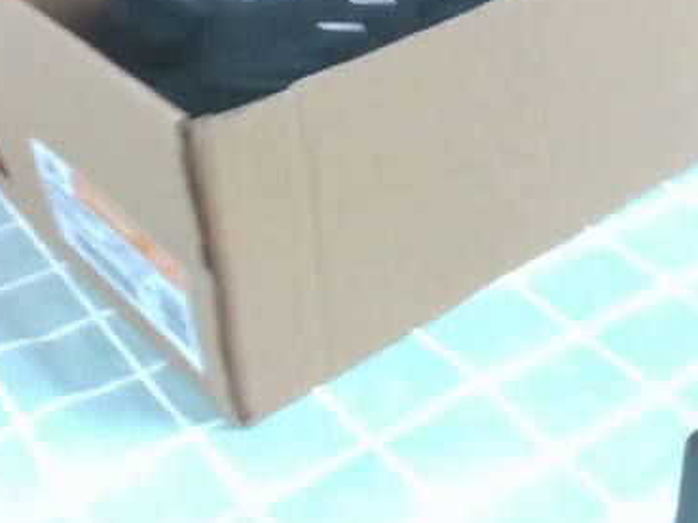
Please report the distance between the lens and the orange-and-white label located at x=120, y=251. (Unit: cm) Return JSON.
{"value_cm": 39.9}

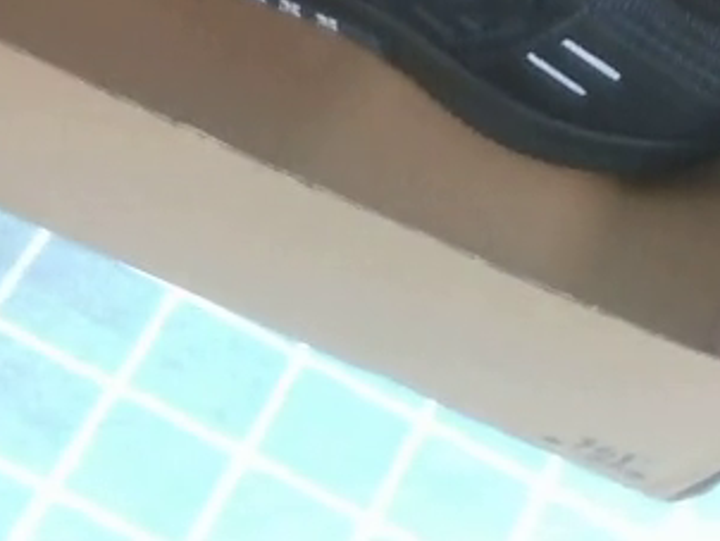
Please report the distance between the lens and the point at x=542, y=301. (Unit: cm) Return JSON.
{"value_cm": 38.1}

